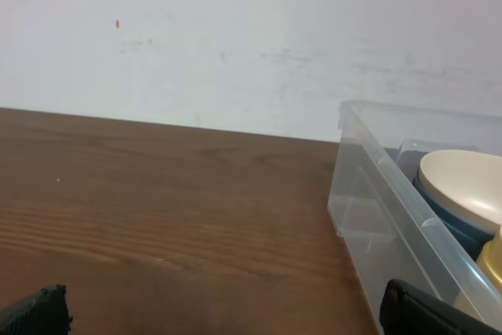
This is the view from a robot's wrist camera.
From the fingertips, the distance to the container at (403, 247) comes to 198 millimetres.
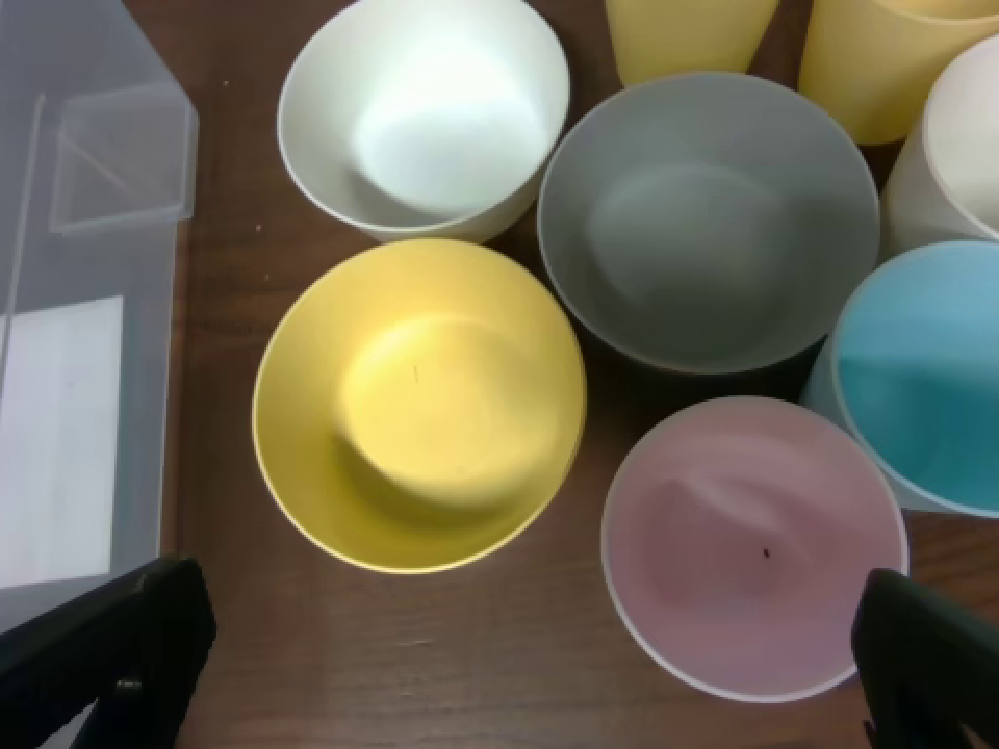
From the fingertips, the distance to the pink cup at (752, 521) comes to 176 millimetres.
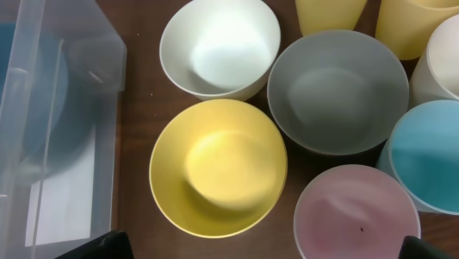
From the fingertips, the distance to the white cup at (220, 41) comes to 278 millimetres.
